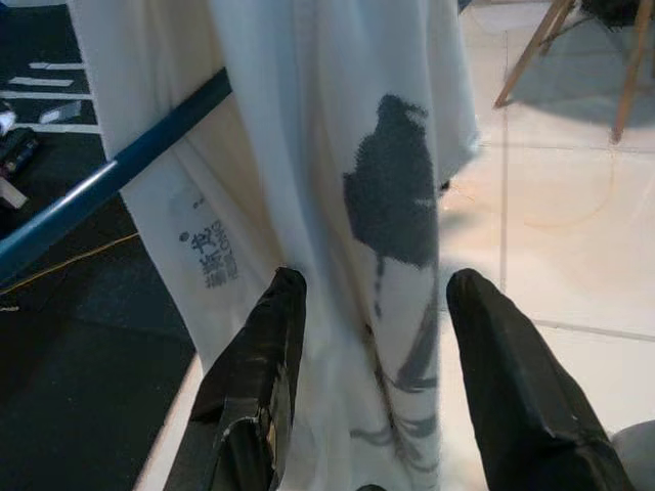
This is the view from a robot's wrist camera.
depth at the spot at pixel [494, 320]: 78mm
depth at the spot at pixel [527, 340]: 73mm
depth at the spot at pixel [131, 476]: 803mm
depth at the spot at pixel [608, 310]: 884mm
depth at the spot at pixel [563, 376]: 67mm
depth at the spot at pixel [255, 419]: 63mm
